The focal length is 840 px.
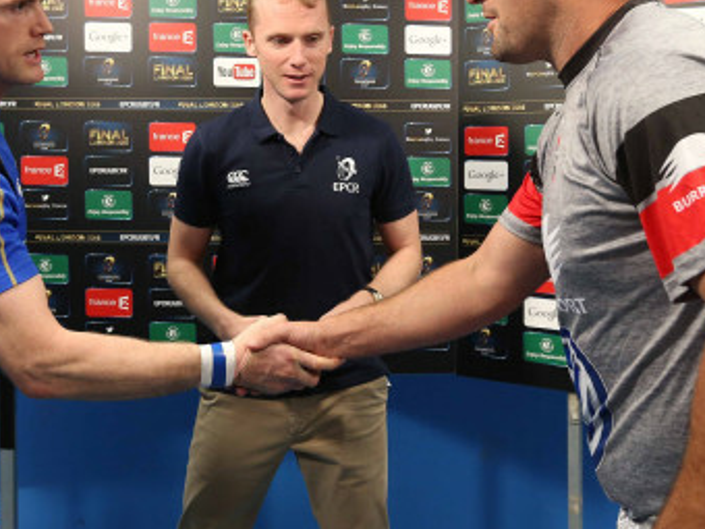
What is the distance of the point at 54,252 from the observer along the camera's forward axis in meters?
2.43

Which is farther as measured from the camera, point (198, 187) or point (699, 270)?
point (198, 187)

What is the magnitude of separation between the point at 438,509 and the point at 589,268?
2.06m

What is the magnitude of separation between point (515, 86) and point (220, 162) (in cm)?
83

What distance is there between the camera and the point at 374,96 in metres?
2.40

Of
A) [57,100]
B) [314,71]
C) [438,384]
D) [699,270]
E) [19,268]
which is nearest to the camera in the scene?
[699,270]

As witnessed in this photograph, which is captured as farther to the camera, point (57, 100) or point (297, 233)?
point (57, 100)

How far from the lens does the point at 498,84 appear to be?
2.31 meters

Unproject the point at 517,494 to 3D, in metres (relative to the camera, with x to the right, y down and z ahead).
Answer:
(0.53, 0.73, 2.82)

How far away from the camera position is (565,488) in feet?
9.07

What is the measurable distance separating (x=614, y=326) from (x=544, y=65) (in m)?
1.37

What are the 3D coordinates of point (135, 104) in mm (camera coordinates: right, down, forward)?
(-626, -461, 2380)

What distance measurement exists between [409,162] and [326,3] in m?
0.52

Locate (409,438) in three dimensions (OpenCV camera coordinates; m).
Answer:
(0.19, 0.57, 2.87)

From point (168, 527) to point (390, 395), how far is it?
3.06 ft

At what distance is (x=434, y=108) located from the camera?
2412 millimetres

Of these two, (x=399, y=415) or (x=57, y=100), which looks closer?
(x=57, y=100)

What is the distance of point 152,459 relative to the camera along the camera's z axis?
3.01 metres

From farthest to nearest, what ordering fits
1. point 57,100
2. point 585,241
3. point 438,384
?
point 438,384
point 57,100
point 585,241

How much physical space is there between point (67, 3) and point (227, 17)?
46 cm

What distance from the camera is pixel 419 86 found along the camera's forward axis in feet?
7.89

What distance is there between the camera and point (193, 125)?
2386 millimetres

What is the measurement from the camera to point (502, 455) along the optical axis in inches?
111
